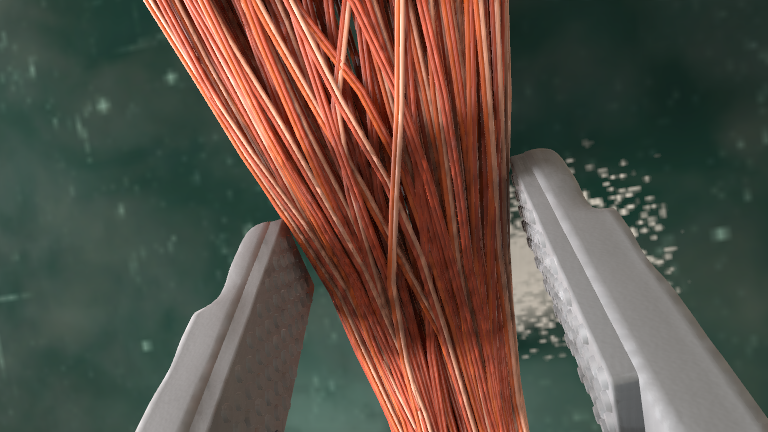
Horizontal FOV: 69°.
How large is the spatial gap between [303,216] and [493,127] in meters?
0.047

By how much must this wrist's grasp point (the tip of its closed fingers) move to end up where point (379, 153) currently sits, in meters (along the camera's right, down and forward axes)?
(-0.006, -0.012, -0.024)

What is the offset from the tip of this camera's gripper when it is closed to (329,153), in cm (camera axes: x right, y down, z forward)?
(-1.8, -1.2, -1.9)

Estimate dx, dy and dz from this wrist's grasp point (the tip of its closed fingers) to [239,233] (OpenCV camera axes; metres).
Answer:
(-0.067, 0.009, 0.095)

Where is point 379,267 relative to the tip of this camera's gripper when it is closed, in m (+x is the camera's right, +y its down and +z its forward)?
(-0.006, 0.014, -0.018)

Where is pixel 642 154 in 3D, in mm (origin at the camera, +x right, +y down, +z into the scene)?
(99, -24, 215)

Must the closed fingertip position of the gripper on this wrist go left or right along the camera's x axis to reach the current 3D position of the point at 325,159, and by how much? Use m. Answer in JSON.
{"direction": "left", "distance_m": 0.018}

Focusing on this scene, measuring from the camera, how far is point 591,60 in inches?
8.50

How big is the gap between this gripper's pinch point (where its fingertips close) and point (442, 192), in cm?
2.4

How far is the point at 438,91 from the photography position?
4.46 inches

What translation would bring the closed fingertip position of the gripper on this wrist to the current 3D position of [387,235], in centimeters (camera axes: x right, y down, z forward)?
(-0.5, 0.6, -1.9)

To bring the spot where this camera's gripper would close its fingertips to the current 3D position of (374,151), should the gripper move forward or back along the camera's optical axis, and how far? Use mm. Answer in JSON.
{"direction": "back", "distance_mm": 27}

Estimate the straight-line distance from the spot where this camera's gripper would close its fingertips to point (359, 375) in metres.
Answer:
0.115

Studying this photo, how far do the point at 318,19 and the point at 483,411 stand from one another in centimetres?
9.8

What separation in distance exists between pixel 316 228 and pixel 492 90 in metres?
0.049

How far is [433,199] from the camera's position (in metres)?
0.122

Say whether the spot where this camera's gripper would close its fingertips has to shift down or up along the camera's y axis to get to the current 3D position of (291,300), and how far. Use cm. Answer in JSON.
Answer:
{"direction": "down", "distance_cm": 2.1}

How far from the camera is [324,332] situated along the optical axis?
238mm

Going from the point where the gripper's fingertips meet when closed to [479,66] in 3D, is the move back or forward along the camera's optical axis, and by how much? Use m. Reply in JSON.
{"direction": "back", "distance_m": 0.032}

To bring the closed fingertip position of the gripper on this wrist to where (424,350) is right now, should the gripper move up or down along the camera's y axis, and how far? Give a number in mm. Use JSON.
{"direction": "down", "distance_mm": 35}
